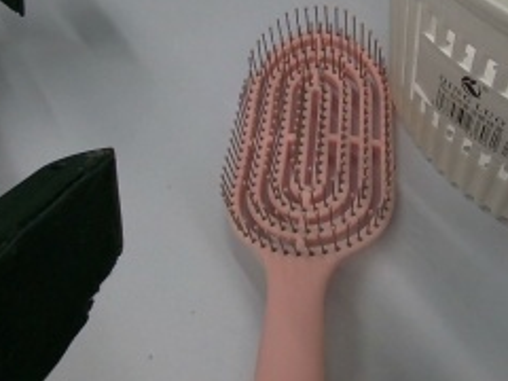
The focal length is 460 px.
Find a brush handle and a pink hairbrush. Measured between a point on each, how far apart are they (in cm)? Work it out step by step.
Brush handle: at (293, 346), depth ~ 14.8 cm
Pink hairbrush: at (310, 170), depth ~ 19.8 cm
Offset across the image ~ 5.3 cm
Depth offset = 19.8 - 14.8 = 5.0 cm
Total distance = sqrt(offset across the image**2 + depth offset**2) = sqrt(5.3**2 + 5.0**2) = 7.3 cm
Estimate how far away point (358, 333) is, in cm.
17.0
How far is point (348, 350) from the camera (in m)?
0.167
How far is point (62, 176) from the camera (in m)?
0.074
